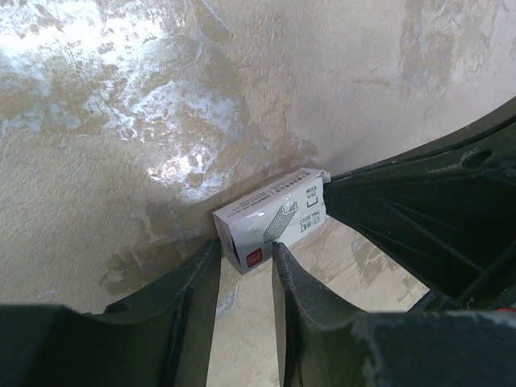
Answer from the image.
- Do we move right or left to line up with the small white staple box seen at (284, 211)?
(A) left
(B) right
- B
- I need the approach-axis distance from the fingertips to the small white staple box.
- 0.013 metres
